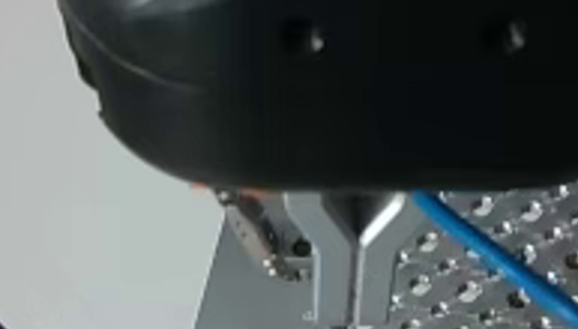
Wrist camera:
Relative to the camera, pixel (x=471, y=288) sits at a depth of 372 mm.
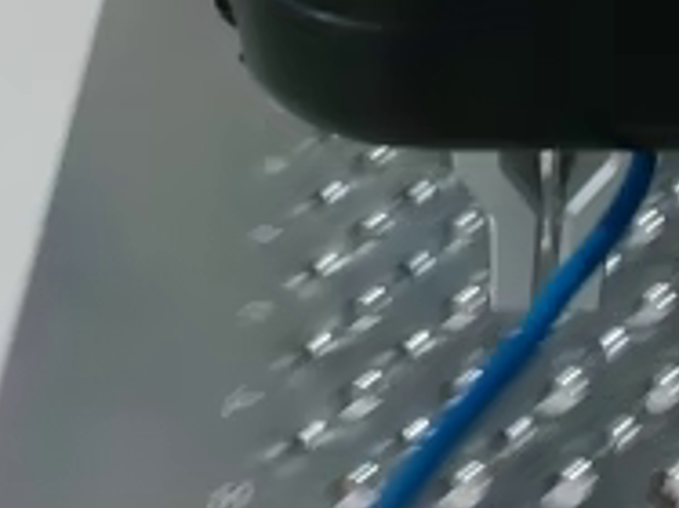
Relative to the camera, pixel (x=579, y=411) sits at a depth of 213 mm.
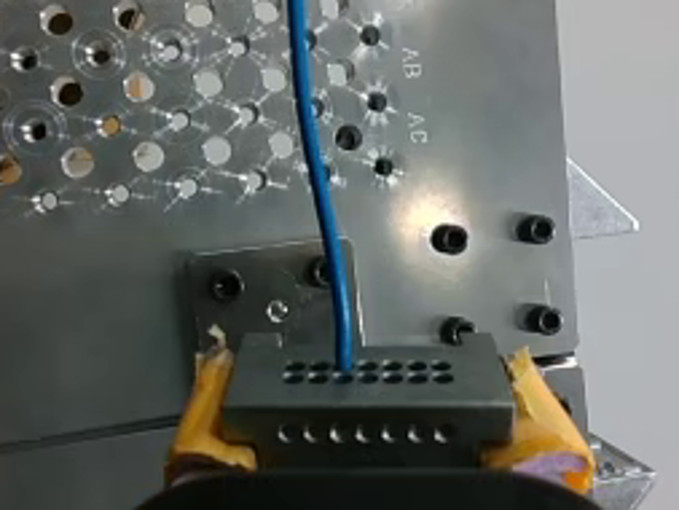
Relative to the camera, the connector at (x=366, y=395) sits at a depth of 112 mm.
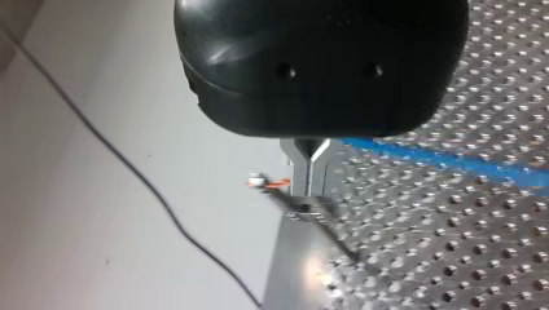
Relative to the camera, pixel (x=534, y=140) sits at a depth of 330 mm.
